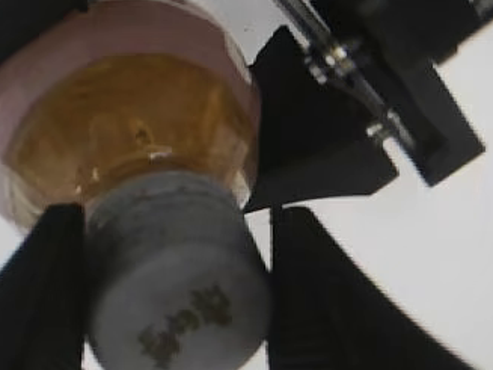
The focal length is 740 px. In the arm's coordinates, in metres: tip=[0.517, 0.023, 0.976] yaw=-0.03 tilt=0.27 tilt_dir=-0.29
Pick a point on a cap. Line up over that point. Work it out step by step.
Cap: pixel (175, 298)
Where the gripper would land: (180, 268)
Offset right in the picture ≈ -0.004 m
Offset up in the picture ≈ 0.006 m (measured in the arm's xy plane; from this camera angle, the point appears below the landing spot)
Picture right, in the arm's axes = (cos(yaw), sin(yaw)) = (cos(-0.03), sin(-0.03)) = (1.000, -0.030)
Picture up, in the arm's axes = (-sin(yaw), cos(yaw)) = (0.030, 1.000)
Move = offset right × picture right + offset up × picture up = -0.004 × (1.000, -0.030) + 0.006 × (0.030, 1.000) = (-0.004, 0.006) m
New position = tip + move = (0.517, 0.023) + (-0.004, 0.006) = (0.513, 0.029) m
Distance to move = √((-0.004)² + 0.006²) = 0.007 m
Lined up to begin with (within 0.02 m)? 0.007 < 0.02, so yes
